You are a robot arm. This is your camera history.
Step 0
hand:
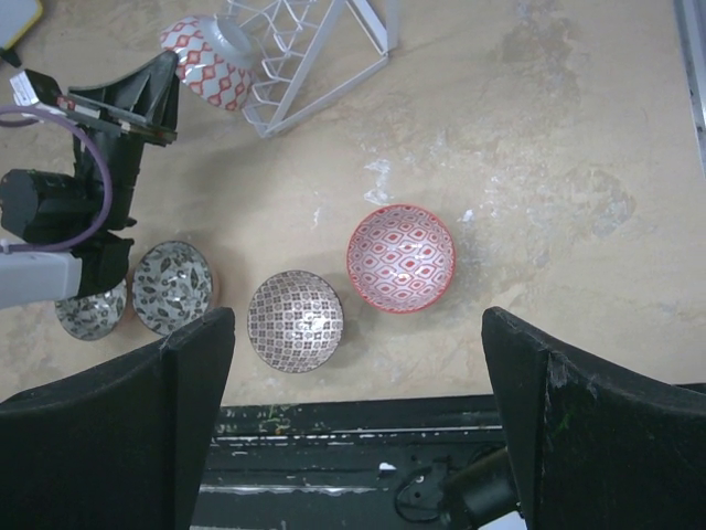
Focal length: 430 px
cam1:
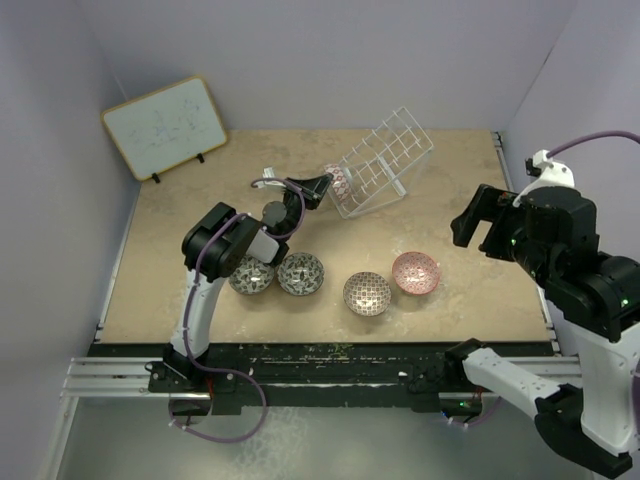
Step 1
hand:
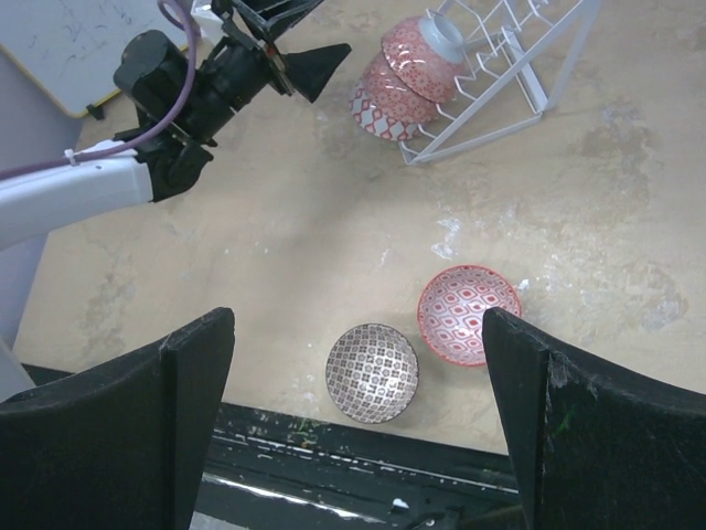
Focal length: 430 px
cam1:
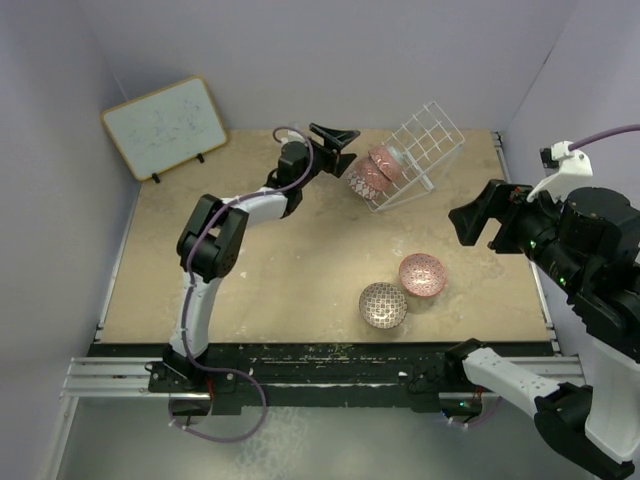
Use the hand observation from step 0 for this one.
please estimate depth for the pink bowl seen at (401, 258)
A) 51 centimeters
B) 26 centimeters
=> A)
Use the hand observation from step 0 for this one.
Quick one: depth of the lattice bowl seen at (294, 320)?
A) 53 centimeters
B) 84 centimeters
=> A)
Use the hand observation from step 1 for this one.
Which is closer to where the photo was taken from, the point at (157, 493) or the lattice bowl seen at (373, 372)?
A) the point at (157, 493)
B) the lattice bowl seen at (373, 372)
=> A)
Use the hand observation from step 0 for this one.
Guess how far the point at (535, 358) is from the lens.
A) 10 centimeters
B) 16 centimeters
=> A)
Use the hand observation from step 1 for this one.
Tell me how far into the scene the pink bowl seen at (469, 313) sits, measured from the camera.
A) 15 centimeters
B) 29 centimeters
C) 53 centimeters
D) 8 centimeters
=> C)
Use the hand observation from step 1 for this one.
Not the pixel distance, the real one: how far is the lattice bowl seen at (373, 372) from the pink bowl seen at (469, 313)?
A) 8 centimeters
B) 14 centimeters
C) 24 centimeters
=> B)
